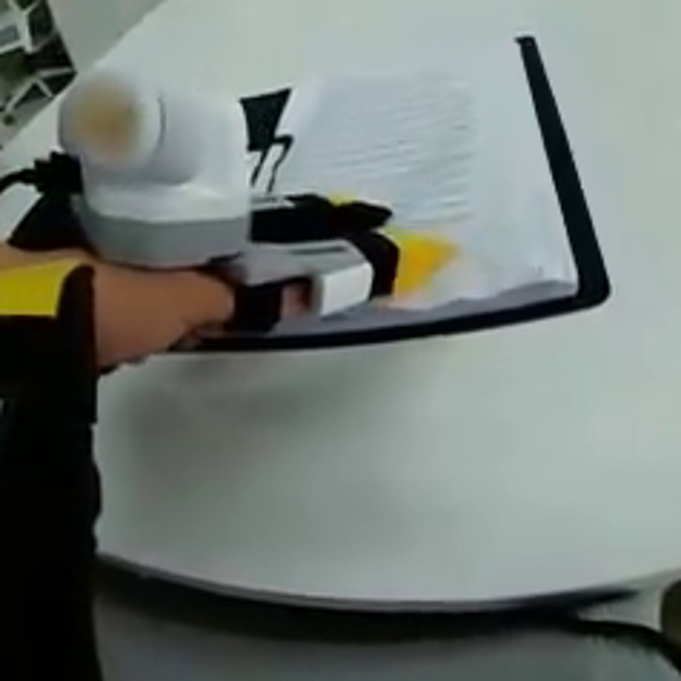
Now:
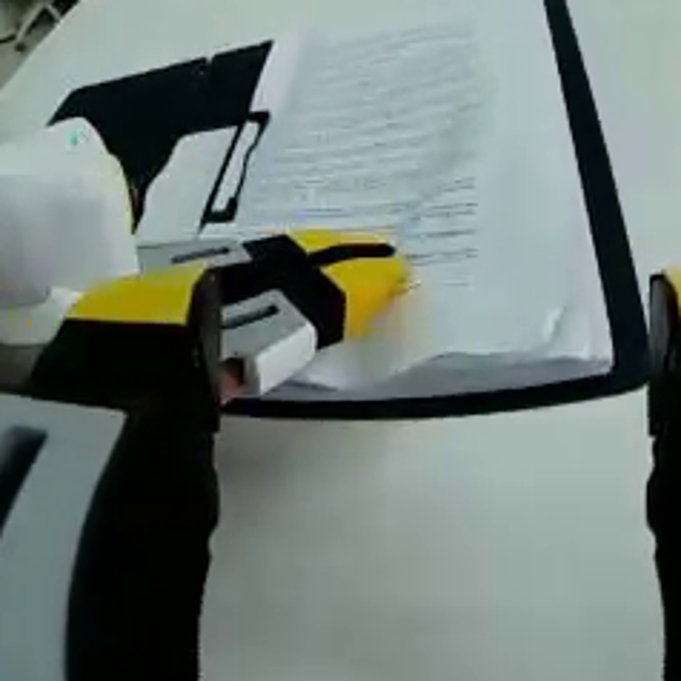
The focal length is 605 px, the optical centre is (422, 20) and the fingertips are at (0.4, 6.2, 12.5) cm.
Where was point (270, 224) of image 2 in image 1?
[304, 191]
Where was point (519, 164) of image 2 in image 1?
[504, 166]
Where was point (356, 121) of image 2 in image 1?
[366, 140]
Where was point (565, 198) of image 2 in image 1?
[541, 189]
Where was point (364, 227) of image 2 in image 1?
[379, 208]
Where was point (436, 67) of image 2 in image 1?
[432, 103]
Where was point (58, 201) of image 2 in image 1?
[209, 115]
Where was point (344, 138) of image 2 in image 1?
[357, 152]
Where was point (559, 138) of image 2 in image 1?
[535, 150]
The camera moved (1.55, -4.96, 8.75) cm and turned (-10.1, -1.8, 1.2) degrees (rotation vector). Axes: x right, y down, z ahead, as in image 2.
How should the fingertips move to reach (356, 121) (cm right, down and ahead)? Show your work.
Same point in image 1: (366, 140)
Lens distortion: small
With the camera's turn undone = (366, 140) rotated by (10.1, 1.8, -1.2) degrees = (387, 33)
Parallax in y = 33 - 121 = -88 px
Pixels from centre = 33 - 20 = 13 px
Depth = (focal length × move down - pixels from centre × move ahead) / parallax = (605 × (-4.96) - 13 × 8.75) / (-88) = (-3000.8 - 113.75) / (-88) = -3114.55 / (-88) = 35.4 cm
Right of the camera = (x - centre x) × depth / focal length = (356 - 422) × 35.4 / 605 = -3.9 cm
Down from the camera = (y - centre y) × depth / focal length = (121 - 20) × 35.4 / 605 = 5.9 cm
From the fingertips = (right, down, depth) - fingertips = (-3.9, 5.9, 35.4) - (0.4, 6.2, 12.5) = (-4.3, -0.3, 22.9) cm
Between the fingers? no
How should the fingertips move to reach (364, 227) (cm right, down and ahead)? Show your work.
Same point in image 1: (379, 208)
Lens distortion: small
With the camera's turn undone = (379, 208) rotated by (10.1, 1.8, -1.2) degrees = (402, 96)
Parallax in y = 96 - 227 = -131 px
Pixels from centre = 96 - 20 = 76 px
Depth = (focal length × move down - pixels from centre × move ahead) / parallax = (605 × (-4.96) - 76 × 8.75) / (-131) = (-3000.8 - 665) / (-131) = -3665.8 / (-131) = 28.0 cm
Right of the camera ≈ -2.8 cm
Down from the camera ≈ 10.0 cm
From the fingertips = (right, down, depth) - fingertips = (-2.8, 10.0, 28.0) - (0.4, 6.2, 12.5) = (-3.2, 3.8, 15.5) cm
Between the fingers? no
